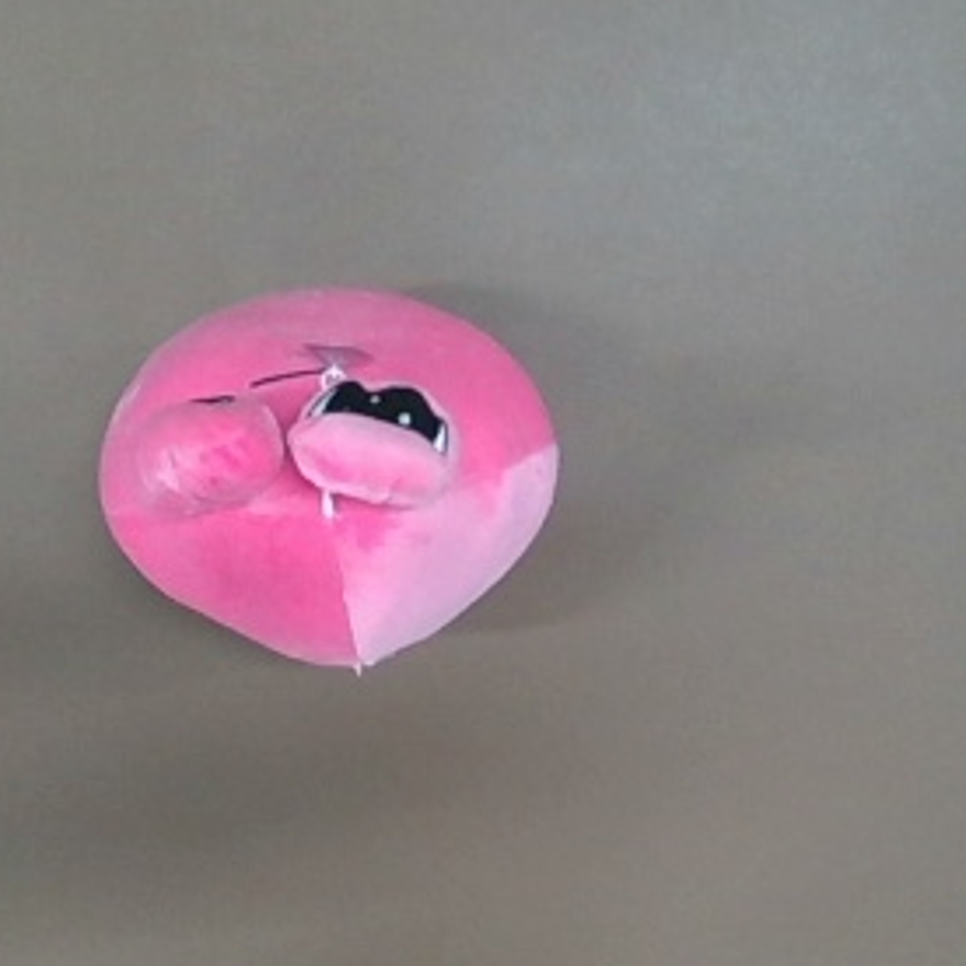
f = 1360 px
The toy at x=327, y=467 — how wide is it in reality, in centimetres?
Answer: 17 centimetres.
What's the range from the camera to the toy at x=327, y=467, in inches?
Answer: 18 inches.
